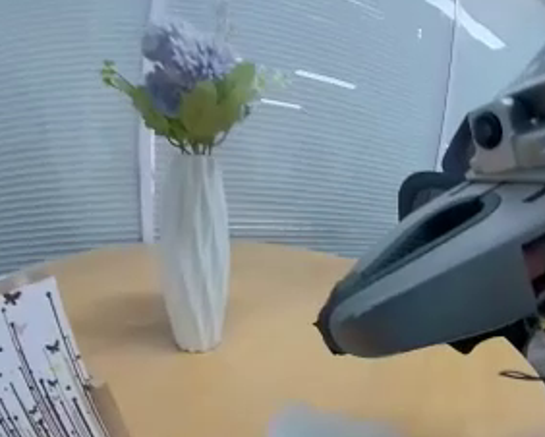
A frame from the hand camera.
- the spot at pixel (x=101, y=91)/the spot at pixel (x=482, y=260) farther from lens: spot at pixel (x=101, y=91)
- the spot at pixel (x=244, y=155)/the spot at pixel (x=298, y=395) farther from lens: spot at pixel (x=244, y=155)
- greater camera distance (the spot at pixel (x=171, y=327), the spot at pixel (x=377, y=182)): spot at pixel (x=377, y=182)
- distance the spot at pixel (x=298, y=395) to the spot at pixel (x=171, y=327) (inches): 8.0
- 3D dist the spot at pixel (x=377, y=182) to the spot at pixel (x=165, y=434) (inches): 42.4
- lens-to-spot at pixel (x=165, y=434) distance (inches): 7.4
